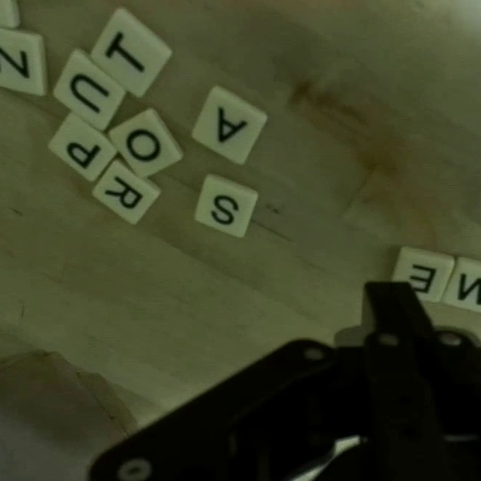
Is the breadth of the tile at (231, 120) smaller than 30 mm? Yes
